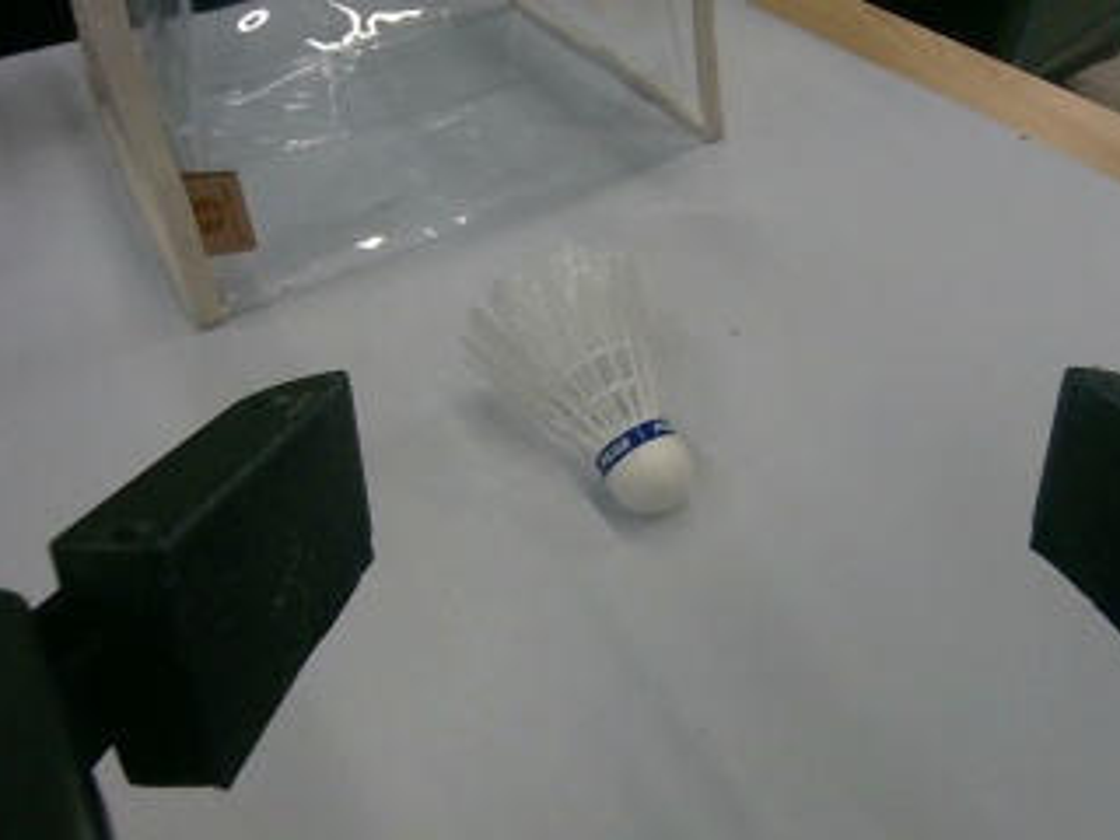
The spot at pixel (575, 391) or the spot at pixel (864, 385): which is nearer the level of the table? It's the spot at pixel (864, 385).
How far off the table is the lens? It's 20.0 centimetres up.
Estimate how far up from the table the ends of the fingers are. The drop is 11.0 centimetres.
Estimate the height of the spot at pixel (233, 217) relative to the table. Its height is 3.9 centimetres.
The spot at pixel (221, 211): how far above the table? Its height is 4.2 centimetres.
